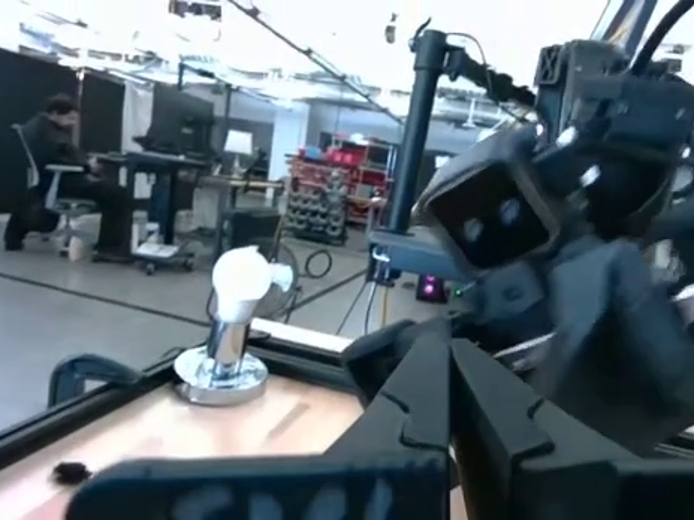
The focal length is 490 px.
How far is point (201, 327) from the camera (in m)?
2.94
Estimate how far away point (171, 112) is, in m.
3.71
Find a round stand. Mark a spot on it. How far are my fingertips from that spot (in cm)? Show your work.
Where the fingertips would meet: at (453, 357), depth ≈ 11.0 cm
Round stand: at (219, 386), depth ≈ 48.9 cm
Forward = object depth - fingertip depth = 48.9 - 11.0 = 37.9 cm
Right of the fingertips ≈ -20.2 cm
Down from the fingertips ≈ 9.5 cm
Total distance = sqrt(forward^2 + right^2 + down^2) = sqrt(37.9^2 + (-20.2)^2 + 9.5^2) = 44.0 cm
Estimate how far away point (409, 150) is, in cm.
95.4
